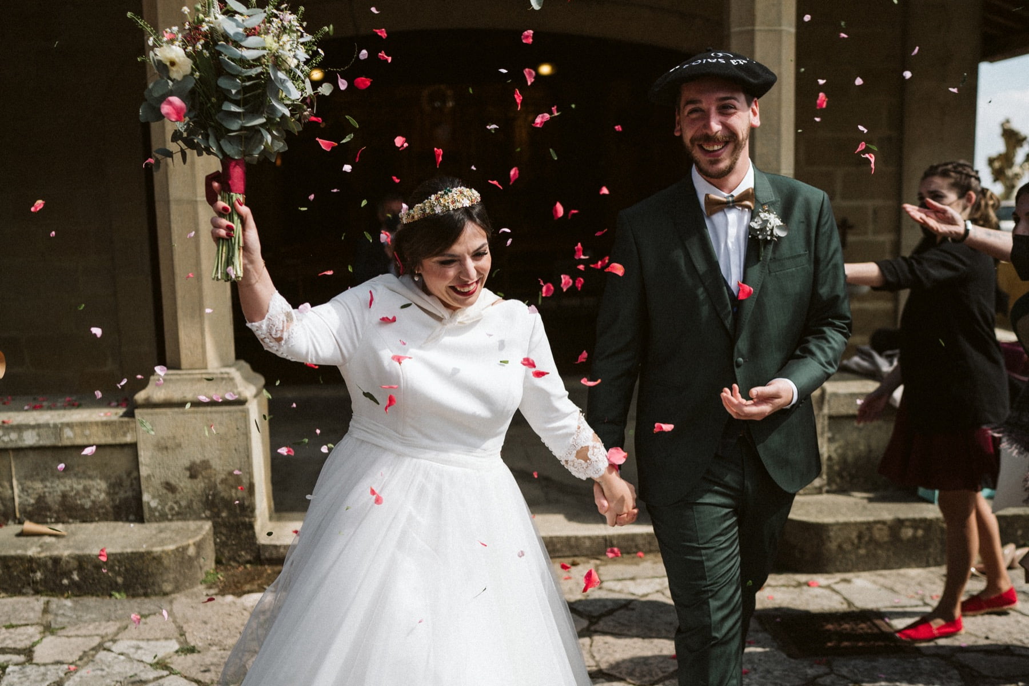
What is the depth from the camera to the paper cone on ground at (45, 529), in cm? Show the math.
Edge pixels: (19, 532), (66, 533)
Physical span parallel to the image plane: about 24.1 cm
Span in pixels = sqrt((66 - 19)^2 + (533 - 532)^2) = 47 px
Focal length: about 940 px
Depth = focal length * physical span / span in pixels = 940 * 24.1 / 47 = 482.0 cm
